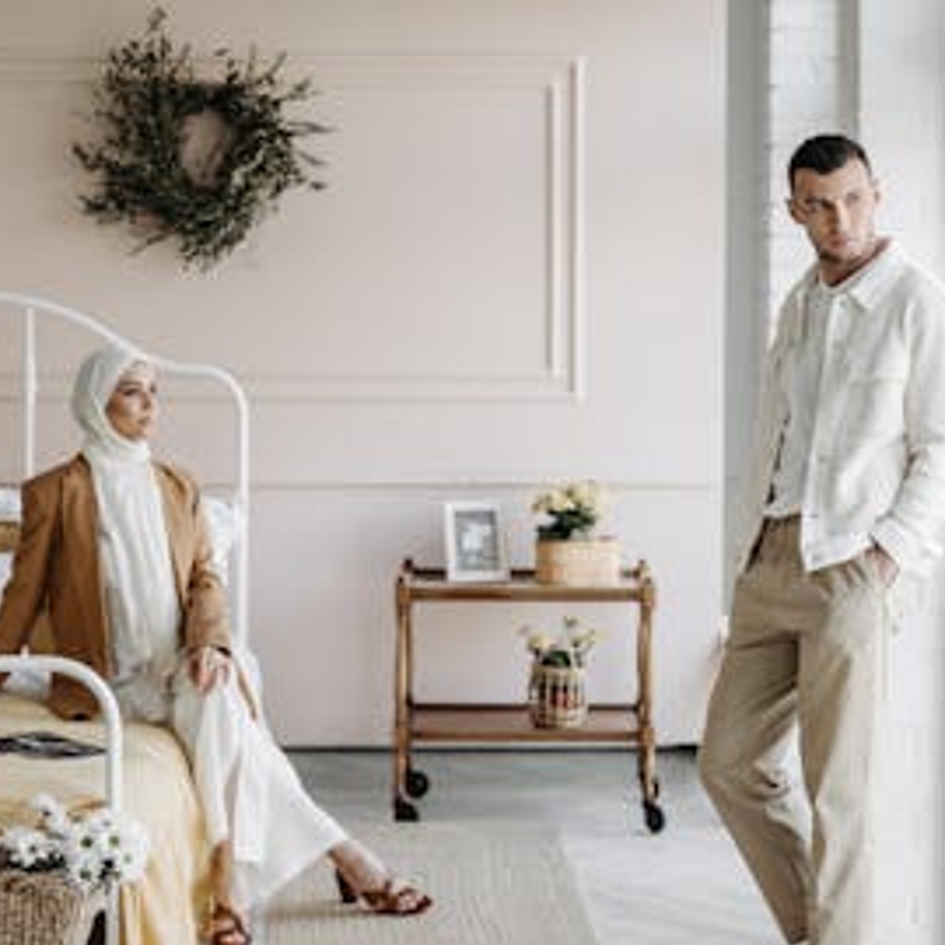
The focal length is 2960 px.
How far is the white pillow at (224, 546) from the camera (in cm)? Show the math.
Edges: (217, 496), (233, 583)
Real size ≈ 21.7 cm
Apparent size = √((233 - 217)² + (583 - 496)²) = 88 px
Depth = focal length × real size / apparent size = 2960 × 21.7 / 88 = 729.9 cm
